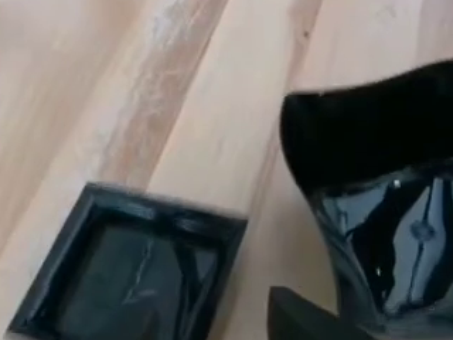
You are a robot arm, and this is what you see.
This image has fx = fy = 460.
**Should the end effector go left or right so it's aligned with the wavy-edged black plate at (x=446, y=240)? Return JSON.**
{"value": "right"}

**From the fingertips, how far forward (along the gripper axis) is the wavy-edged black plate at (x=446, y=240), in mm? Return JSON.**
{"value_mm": 44}

